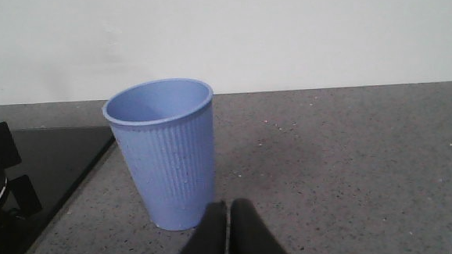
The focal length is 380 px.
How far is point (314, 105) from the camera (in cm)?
49.3
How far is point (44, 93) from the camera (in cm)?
60.7
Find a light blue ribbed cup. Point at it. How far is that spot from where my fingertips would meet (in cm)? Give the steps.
Where the fingertips would meet: at (233, 228), depth ≈ 11.7 cm
Light blue ribbed cup: at (151, 112), depth ≈ 32.8 cm
Forward = object depth − fingertip depth = 32.8 − 11.7 = 21.1 cm
Right of the fingertips ≈ -6.9 cm
Down from the fingertips ≈ -4.2 cm
Distance = √(forward² + right² + down²) = √(21.1² + (-6.9)² + (-4.2)²) = 22.6 cm
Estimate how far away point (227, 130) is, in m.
0.463
